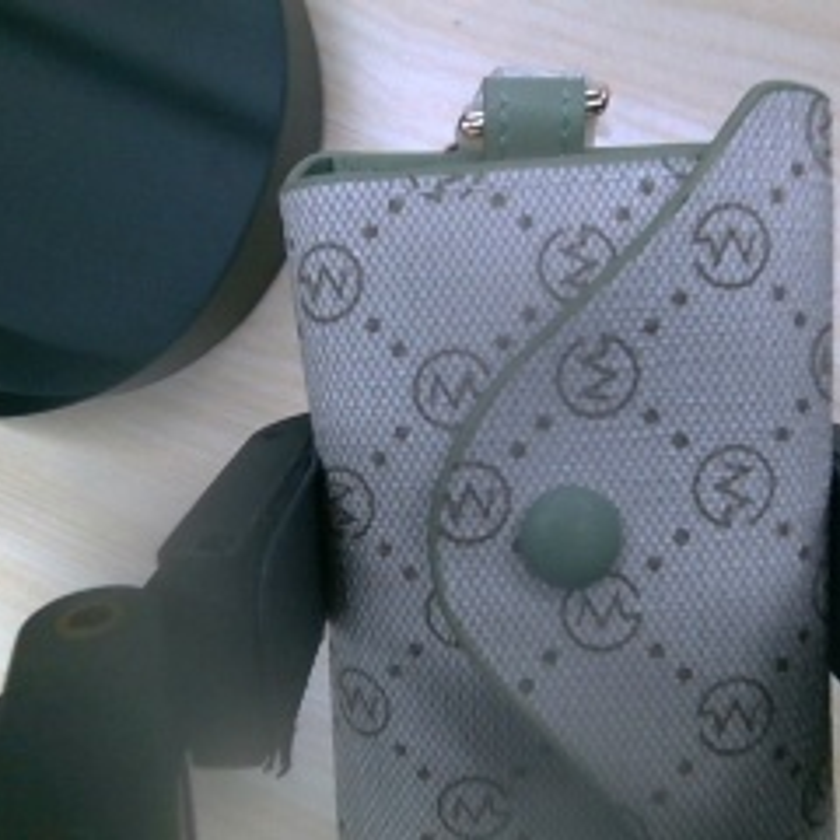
Which way should the grey patterned key pouch slide to get farther from the centre of the photo, right or left? right
If the screen darkens row by row starting at the top, which of the grey patterned key pouch or the green snap button at pixel (568, 537) goes dark first? the grey patterned key pouch
Seen through the back of a slide of this image, which side holds the grey patterned key pouch, left or right? left
